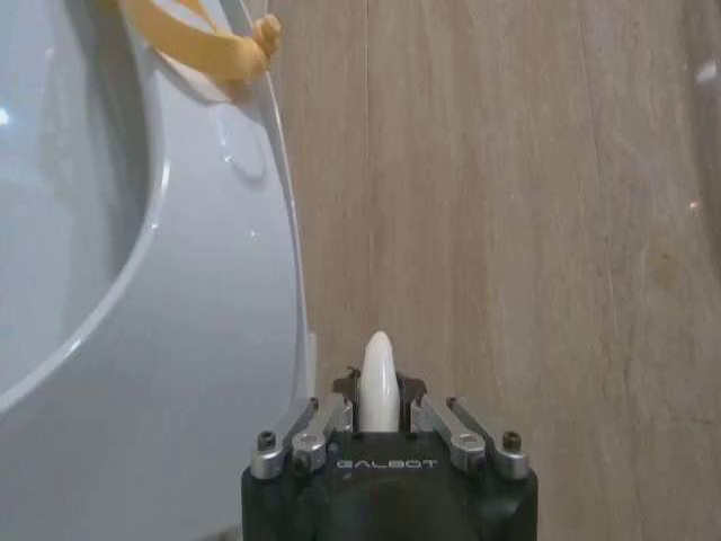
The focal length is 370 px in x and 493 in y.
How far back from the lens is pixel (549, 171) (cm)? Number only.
40.9
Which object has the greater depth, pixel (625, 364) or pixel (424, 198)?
pixel (424, 198)
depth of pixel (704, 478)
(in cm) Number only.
30.7
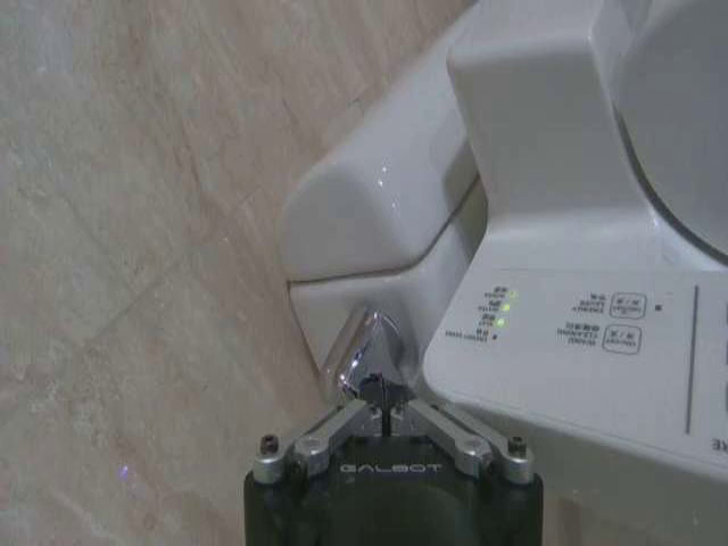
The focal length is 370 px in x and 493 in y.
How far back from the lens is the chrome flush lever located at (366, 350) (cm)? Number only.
24.3
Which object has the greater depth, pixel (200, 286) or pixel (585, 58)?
pixel (200, 286)
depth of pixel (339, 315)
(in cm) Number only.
29.5
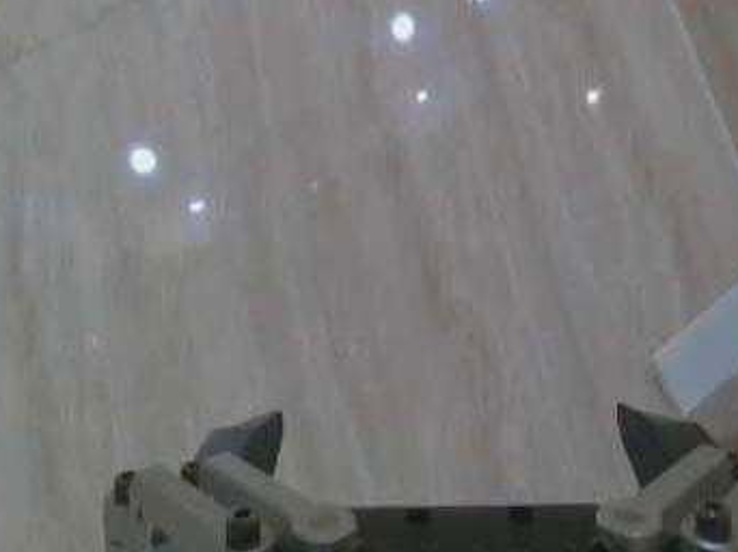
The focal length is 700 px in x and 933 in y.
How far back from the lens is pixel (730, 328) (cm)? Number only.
43.8
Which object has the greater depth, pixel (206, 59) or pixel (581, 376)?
pixel (206, 59)
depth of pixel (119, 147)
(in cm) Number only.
74.9
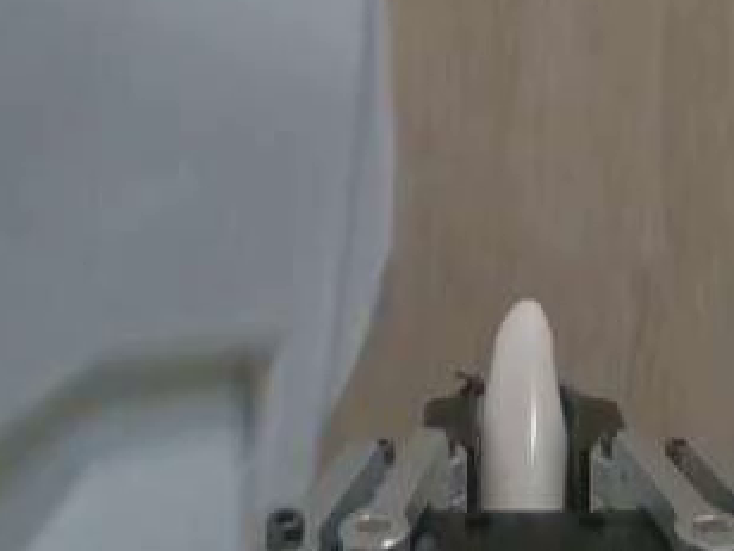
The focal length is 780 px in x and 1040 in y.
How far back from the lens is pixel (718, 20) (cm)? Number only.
42.9
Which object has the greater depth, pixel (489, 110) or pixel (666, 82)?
pixel (489, 110)
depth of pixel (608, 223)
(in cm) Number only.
47.4
